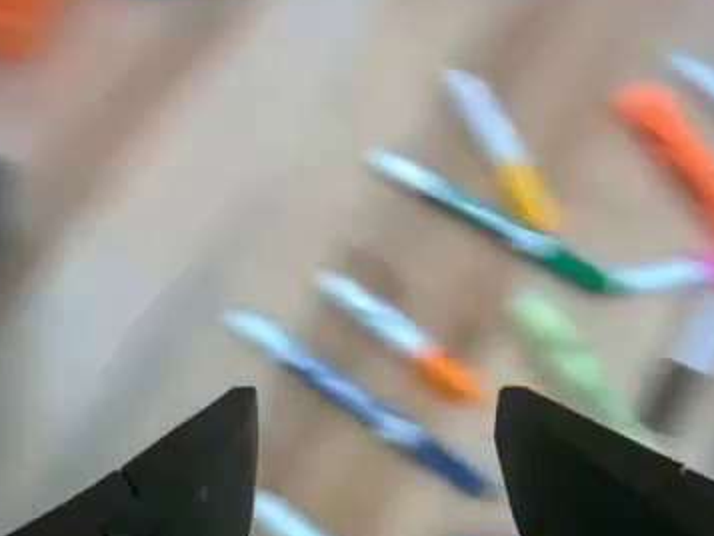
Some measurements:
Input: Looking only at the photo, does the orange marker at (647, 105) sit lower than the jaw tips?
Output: No.
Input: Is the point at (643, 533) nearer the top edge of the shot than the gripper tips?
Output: No.
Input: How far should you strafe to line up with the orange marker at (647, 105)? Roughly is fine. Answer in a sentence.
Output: Lining my fingers up with the orange marker at (647, 105) takes a sideways move of 6 inches right.
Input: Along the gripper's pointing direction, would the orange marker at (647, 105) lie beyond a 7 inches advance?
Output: Yes
